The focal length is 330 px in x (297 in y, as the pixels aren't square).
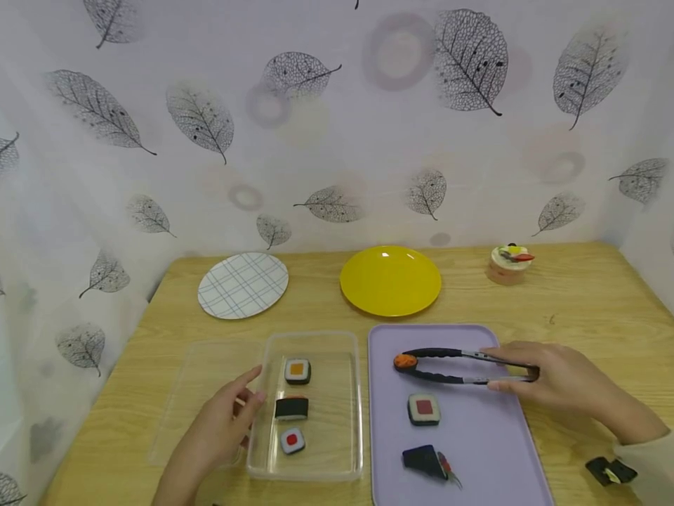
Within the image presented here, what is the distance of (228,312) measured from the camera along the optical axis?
66.7 centimetres

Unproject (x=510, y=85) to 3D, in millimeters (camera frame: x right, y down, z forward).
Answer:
(255, -273, 501)

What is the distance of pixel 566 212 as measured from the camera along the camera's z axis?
67.4 cm

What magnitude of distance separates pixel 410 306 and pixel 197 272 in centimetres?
48.3

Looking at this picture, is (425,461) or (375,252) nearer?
(425,461)

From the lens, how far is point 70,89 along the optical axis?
50.0 cm

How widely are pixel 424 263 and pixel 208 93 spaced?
0.50m

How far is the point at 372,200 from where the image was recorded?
0.67 meters

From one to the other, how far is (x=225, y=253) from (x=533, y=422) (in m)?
0.67

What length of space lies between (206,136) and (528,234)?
2.191ft

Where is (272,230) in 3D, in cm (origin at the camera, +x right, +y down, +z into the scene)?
(-14.2, -5.4, 72.9)

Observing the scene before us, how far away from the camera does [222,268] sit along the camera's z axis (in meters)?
0.76

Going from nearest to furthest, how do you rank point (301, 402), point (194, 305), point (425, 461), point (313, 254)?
1. point (425, 461)
2. point (301, 402)
3. point (194, 305)
4. point (313, 254)

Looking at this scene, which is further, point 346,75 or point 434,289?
point 434,289

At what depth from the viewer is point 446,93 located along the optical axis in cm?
50.9

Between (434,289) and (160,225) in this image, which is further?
(160,225)

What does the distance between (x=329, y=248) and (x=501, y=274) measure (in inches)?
14.00

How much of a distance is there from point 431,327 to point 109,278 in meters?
0.60

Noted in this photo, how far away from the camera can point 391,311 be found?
0.64 meters

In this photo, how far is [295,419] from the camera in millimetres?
507

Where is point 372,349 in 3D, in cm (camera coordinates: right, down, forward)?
(6.1, 18.6, 57.9)

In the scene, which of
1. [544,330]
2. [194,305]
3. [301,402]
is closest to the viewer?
[301,402]

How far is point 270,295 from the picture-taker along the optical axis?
0.69m
